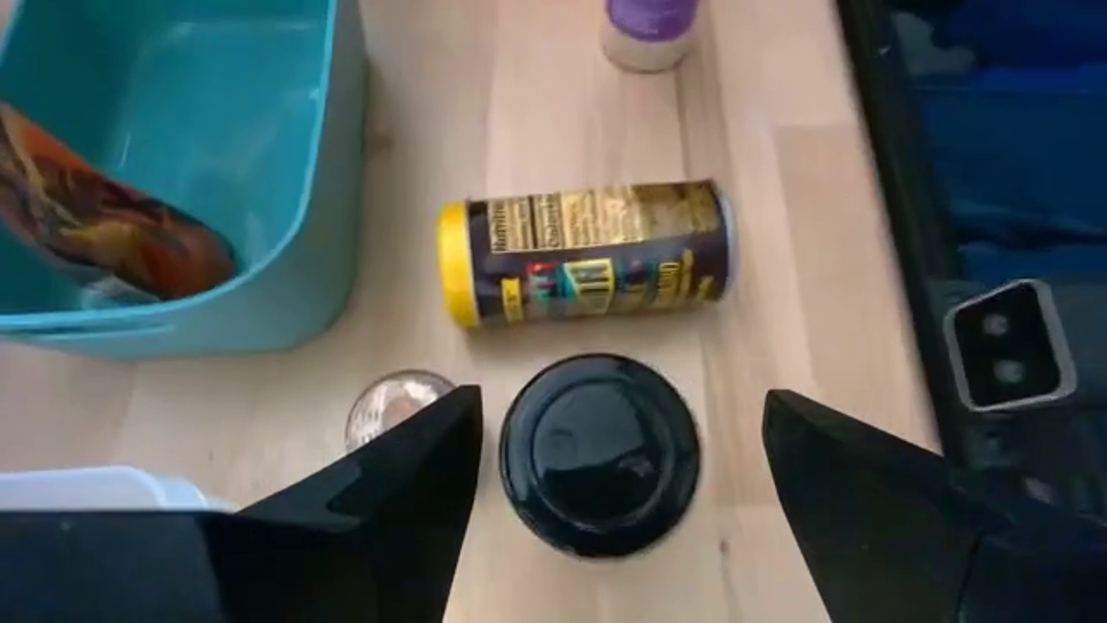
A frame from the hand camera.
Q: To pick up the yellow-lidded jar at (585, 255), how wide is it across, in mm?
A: Approximately 47 mm
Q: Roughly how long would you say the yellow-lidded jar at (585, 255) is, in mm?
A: Approximately 104 mm
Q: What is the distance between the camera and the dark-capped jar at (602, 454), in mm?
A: Approximately 120 mm
